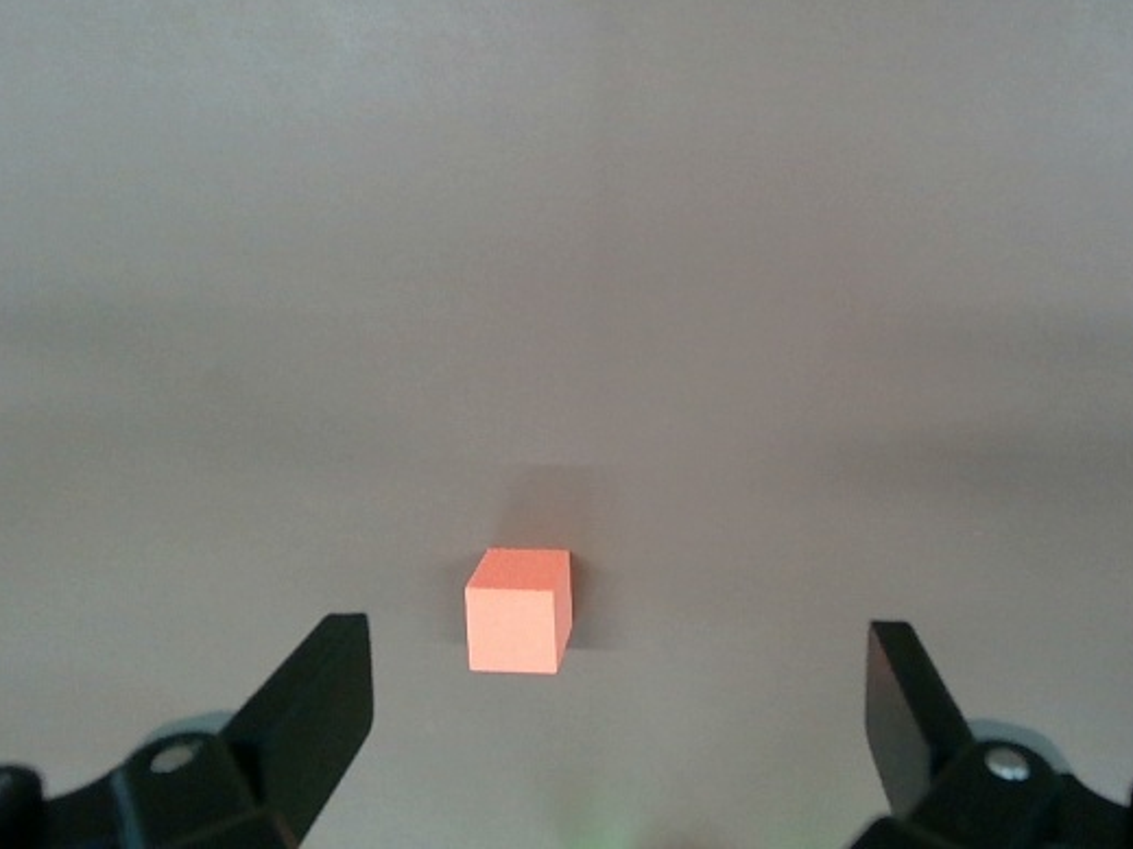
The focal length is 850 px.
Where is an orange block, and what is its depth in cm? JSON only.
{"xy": [518, 588], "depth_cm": 56.6}
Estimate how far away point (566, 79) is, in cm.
53.9
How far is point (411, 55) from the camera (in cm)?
53.9
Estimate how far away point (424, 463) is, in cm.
60.4
